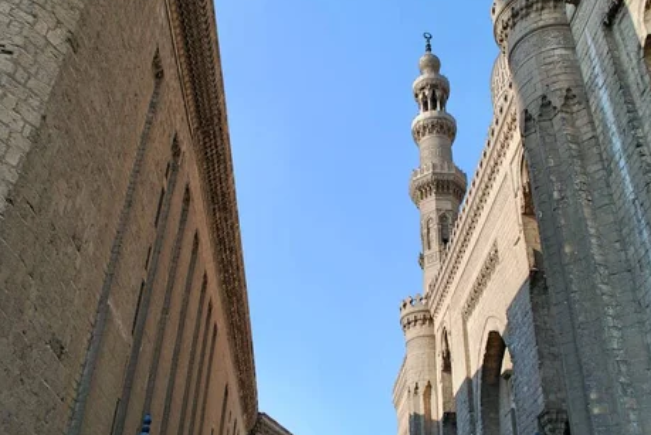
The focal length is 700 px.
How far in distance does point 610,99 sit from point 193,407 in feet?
41.9

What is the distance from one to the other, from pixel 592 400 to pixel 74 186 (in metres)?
7.25

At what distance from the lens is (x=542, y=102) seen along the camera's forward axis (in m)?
11.9

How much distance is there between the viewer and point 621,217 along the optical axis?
33.6 ft

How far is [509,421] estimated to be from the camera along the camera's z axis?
59.5 ft

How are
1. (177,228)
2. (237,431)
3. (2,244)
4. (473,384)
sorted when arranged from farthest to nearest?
(237,431), (473,384), (177,228), (2,244)

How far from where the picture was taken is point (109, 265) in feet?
33.6

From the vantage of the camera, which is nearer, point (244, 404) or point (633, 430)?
point (633, 430)

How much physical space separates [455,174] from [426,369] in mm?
9496

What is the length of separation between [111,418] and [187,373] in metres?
6.51

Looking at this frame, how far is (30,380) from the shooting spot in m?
7.39

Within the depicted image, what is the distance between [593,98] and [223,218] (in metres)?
11.4

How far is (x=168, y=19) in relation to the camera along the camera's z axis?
12.8 metres

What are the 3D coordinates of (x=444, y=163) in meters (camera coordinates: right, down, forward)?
(5.48, -2.48, 32.17)

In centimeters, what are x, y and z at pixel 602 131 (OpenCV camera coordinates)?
(439, -137, 1103)

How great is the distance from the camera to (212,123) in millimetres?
16420

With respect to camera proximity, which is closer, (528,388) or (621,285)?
(621,285)

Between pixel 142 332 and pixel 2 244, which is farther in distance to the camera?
pixel 142 332

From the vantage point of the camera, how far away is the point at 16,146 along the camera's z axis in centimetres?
695

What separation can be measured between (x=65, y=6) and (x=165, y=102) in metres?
4.62

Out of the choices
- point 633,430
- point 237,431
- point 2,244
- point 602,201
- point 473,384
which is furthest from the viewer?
point 237,431

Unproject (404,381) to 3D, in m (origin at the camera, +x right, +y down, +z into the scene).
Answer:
(3.61, 7.47, 31.79)

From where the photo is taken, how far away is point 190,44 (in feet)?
46.1
